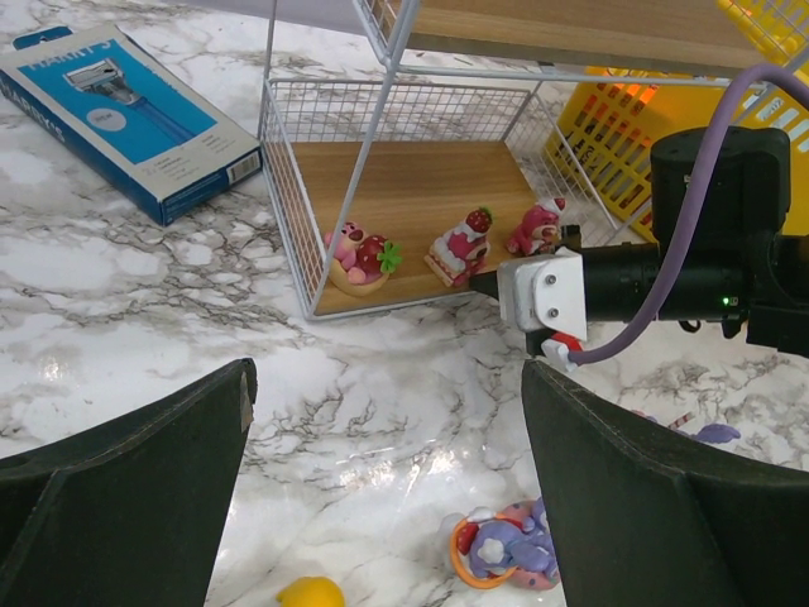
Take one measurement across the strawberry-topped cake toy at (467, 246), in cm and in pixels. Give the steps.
True size ~ 6.3 cm
Edge pixels: (435, 272), (490, 229)
Size in the image = sqrt((490 - 435)**2 + (272 - 229)**2) = 70 px
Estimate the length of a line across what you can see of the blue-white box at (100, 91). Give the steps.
True size ~ 21.9 cm
Edge pixels: (31, 34), (220, 192)
Size in the image = sqrt((220 - 31)**2 + (192 - 34)**2) = 246 px
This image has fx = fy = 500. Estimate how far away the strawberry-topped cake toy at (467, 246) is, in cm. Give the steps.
Distance from the camera = focal length * true size / size in the image = 500 * 6.3 / 70 = 45.0 cm
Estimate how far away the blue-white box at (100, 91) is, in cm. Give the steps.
Distance from the camera = focal length * true size / size in the image = 500 * 21.9 / 246 = 44.5 cm
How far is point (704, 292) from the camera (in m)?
0.316
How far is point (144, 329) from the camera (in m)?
0.367
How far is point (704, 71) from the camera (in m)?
0.309
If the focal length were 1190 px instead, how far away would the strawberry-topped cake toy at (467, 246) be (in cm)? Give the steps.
Distance from the camera = focal length * true size / size in the image = 1190 * 6.3 / 70 = 107.1 cm
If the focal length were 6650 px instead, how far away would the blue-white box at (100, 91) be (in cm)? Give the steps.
Distance from the camera = focal length * true size / size in the image = 6650 * 21.9 / 246 = 592.0 cm
